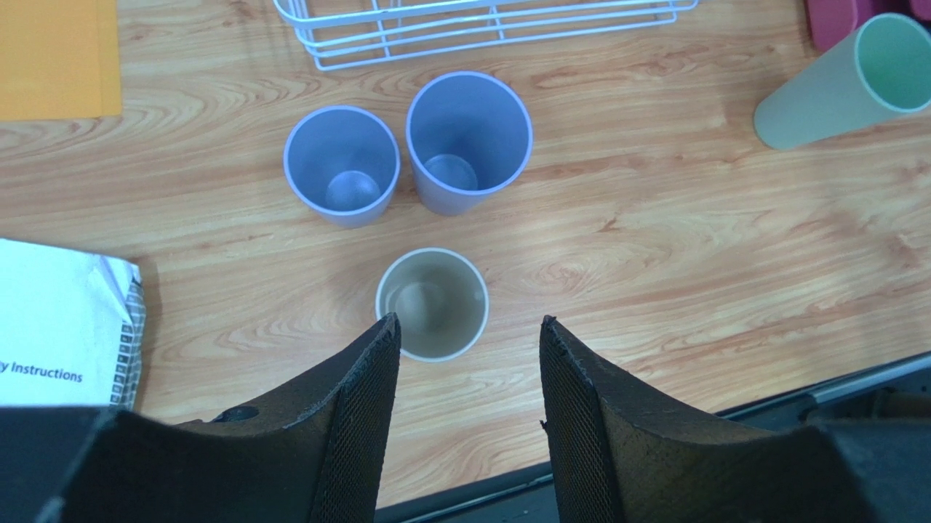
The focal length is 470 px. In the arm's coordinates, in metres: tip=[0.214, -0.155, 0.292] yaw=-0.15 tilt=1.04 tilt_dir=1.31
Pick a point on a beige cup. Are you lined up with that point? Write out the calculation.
Beige cup: at (432, 305)
Spot straight below the gripper: (414, 334)
Gap right in the image ≈ 0.016 m
Gap up in the image ≈ 0.026 m
Image right, in the arm's axes = (cos(yaw), sin(yaw)) = (cos(-0.15), sin(-0.15)) = (0.989, -0.149)
Image up, in the arm's axes = (-sin(yaw), cos(yaw)) = (0.149, 0.989)
Move = gap right × image right + gap up × image up = 0.016 × (0.989, -0.149) + 0.026 × (0.149, 0.989) = (0.020, 0.023) m
New position = tip + move = (0.214, -0.155) + (0.020, 0.023) = (0.234, -0.132) m
Distance to move = √(0.020² + 0.023²) = 0.030 m
Lined up (within 0.02 m)? 0.030 ≥ 0.02, so no
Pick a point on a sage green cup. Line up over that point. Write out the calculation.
Sage green cup: at (841, 87)
Spot straight below the gripper: (414, 334)
Gap right in the image ≈ 0.354 m
Gap up in the image ≈ 0.213 m
Image right, in the arm's axes = (cos(yaw), sin(yaw)) = (cos(-0.15), sin(-0.15)) = (0.989, -0.149)
Image up, in the arm's axes = (-sin(yaw), cos(yaw)) = (0.149, 0.989)
Move = gap right × image right + gap up × image up = 0.354 × (0.989, -0.149) + 0.213 × (0.149, 0.989) = (0.382, 0.158) m
New position = tip + move = (0.214, -0.155) + (0.382, 0.158) = (0.596, 0.003) m
Distance to move = √(0.382² + 0.158²) = 0.413 m
Already lined up (within 0.02 m)? 0.413 ≥ 0.02, so no
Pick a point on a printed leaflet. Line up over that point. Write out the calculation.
Printed leaflet: at (60, 327)
Spot straight below the gripper: (414, 334)
Gap right in the image ≈ -0.274 m
Gap up in the image ≈ 0.002 m
Image right, in the arm's axes = (cos(yaw), sin(yaw)) = (cos(-0.15), sin(-0.15)) = (0.989, -0.149)
Image up, in the arm's axes = (-sin(yaw), cos(yaw)) = (0.149, 0.989)
Move = gap right × image right + gap up × image up = -0.274 × (0.989, -0.149) + 0.002 × (0.149, 0.989) = (-0.271, 0.043) m
New position = tip + move = (0.214, -0.155) + (-0.271, 0.043) = (-0.057, -0.112) m
Distance to move = √((-0.271)² + 0.043²) = 0.274 m
Already lined up (within 0.02 m)? 0.274 ≥ 0.02, so no
